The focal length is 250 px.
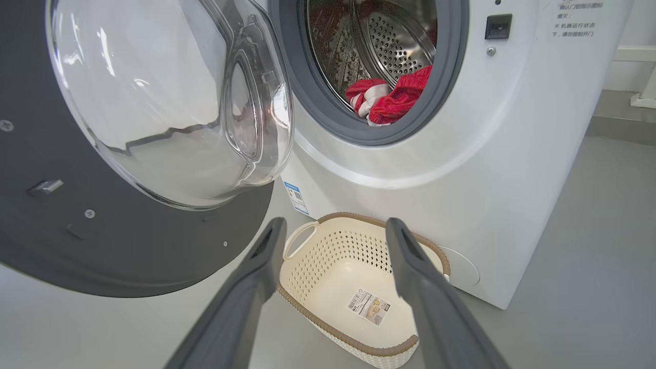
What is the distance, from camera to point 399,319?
507mm

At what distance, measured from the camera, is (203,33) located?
0.789ft

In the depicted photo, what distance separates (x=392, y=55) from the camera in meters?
0.702

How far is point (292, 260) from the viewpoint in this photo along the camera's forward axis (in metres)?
0.529

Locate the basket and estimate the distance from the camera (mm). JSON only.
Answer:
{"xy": [307, 255], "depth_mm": 568}

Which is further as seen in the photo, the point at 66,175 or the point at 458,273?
the point at 458,273

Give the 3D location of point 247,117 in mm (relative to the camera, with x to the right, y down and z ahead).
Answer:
(-93, -104, 297)

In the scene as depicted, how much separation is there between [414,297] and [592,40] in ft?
0.906

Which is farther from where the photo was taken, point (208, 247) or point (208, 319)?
point (208, 247)

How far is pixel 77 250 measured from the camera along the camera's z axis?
18.7 cm

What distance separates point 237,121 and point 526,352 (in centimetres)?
58.1

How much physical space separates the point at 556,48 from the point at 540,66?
18mm

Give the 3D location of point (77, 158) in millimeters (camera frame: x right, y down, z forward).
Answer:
(-188, -35, 184)

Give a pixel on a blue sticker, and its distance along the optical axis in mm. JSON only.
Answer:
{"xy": [298, 198], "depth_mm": 746}

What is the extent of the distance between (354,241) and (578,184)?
0.657m

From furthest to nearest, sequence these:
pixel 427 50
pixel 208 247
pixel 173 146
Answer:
pixel 427 50
pixel 208 247
pixel 173 146

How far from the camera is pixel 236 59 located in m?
0.278

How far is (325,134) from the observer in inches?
20.44

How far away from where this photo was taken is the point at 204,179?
273 mm
